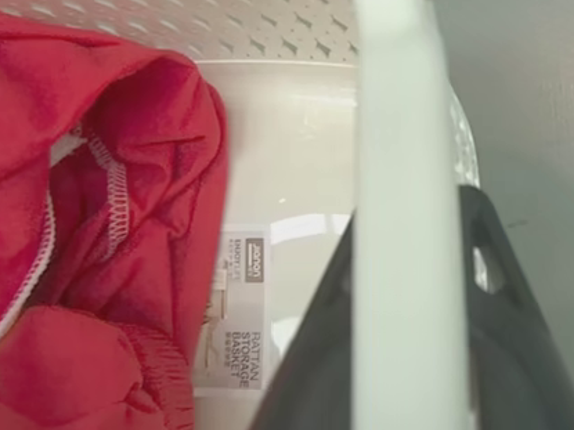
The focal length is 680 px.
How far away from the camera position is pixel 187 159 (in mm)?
255

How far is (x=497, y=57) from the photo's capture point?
34.3 cm

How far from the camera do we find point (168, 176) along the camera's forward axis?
0.253m

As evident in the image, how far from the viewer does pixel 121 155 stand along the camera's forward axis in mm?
250

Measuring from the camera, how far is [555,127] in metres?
0.333

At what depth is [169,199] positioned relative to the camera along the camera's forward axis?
0.255 metres
